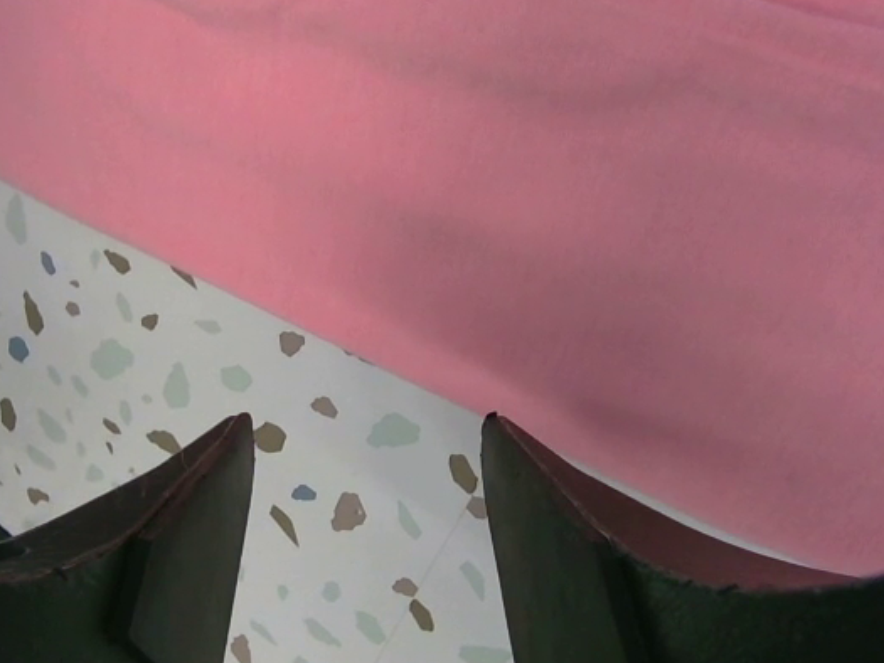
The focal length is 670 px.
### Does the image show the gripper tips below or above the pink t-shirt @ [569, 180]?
below

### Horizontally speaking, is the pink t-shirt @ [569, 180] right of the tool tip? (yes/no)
yes

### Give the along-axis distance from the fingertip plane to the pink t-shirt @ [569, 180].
5.2 cm

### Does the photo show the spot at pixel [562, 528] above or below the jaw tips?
below

